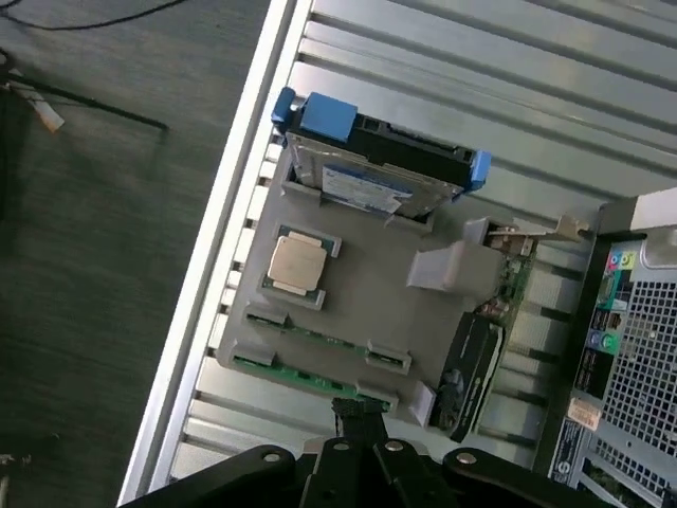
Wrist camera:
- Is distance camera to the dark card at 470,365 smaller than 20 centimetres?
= No
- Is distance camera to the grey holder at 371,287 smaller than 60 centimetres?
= Yes
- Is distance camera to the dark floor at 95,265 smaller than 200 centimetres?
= Yes
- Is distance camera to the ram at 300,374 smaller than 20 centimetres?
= No
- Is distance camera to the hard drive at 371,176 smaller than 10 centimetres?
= No
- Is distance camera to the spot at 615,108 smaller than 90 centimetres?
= Yes
